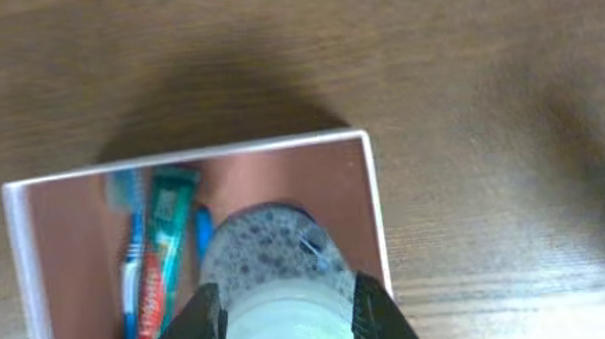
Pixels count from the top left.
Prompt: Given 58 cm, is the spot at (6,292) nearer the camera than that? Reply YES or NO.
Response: YES

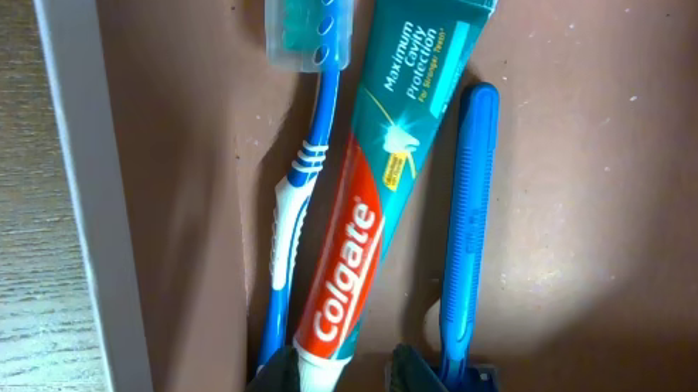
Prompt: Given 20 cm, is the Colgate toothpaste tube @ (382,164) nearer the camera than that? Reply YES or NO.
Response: YES

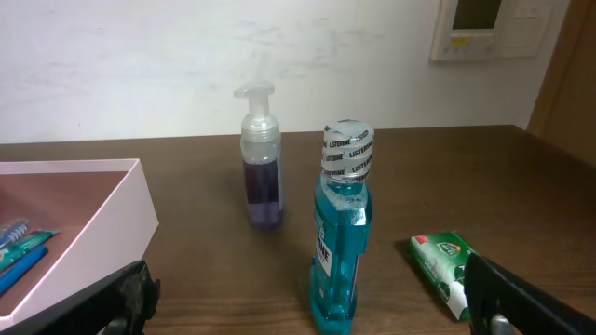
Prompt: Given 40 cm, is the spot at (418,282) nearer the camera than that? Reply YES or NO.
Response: YES

